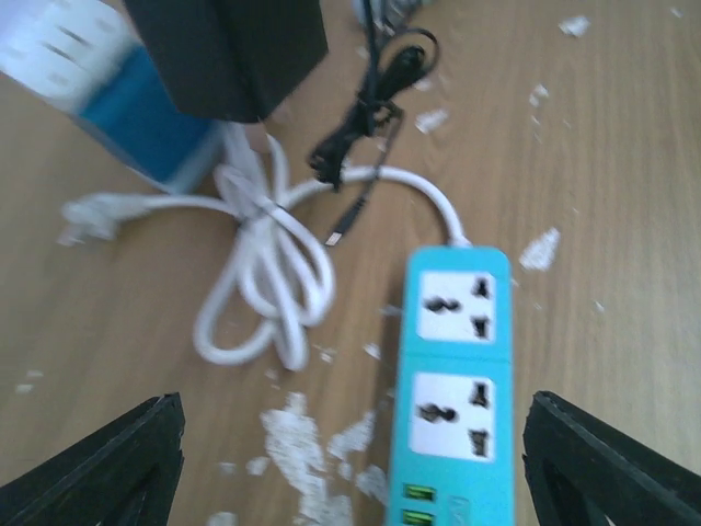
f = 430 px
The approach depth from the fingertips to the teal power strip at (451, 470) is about 50 mm.
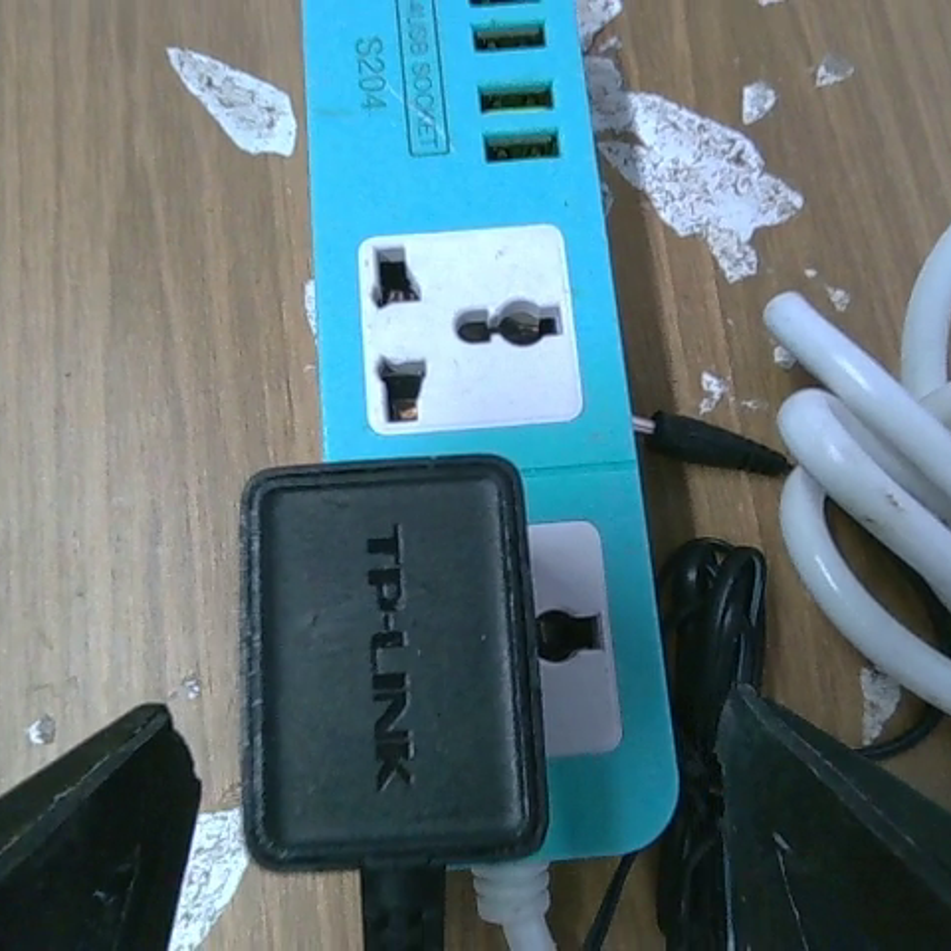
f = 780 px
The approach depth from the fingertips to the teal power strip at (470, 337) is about 51 mm.
